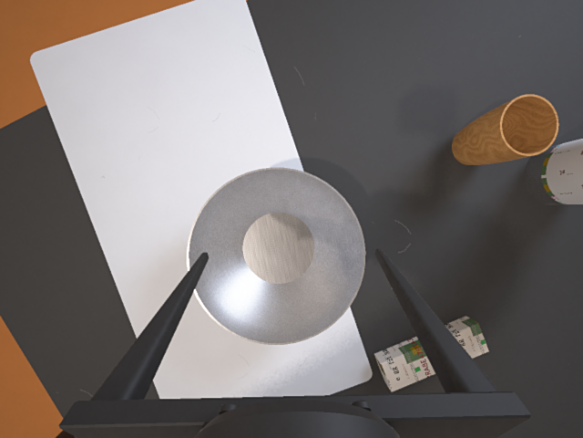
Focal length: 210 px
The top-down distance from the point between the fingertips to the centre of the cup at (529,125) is 20.3 cm.
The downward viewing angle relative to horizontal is 88°.
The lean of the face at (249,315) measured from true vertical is 38°.
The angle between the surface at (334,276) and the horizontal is 50°.
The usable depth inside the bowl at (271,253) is 4.1 cm.
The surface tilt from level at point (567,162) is 90°.
